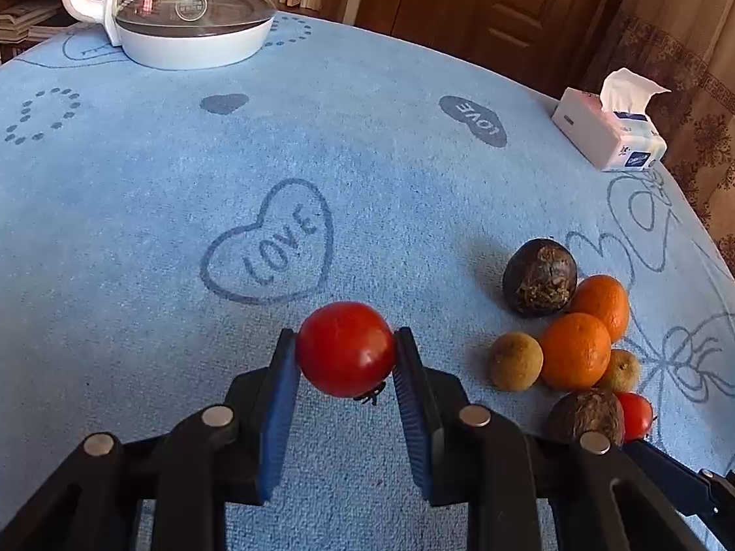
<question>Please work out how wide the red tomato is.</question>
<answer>2.9 centimetres</answer>
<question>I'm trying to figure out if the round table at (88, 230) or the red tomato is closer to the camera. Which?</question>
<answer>The red tomato</answer>
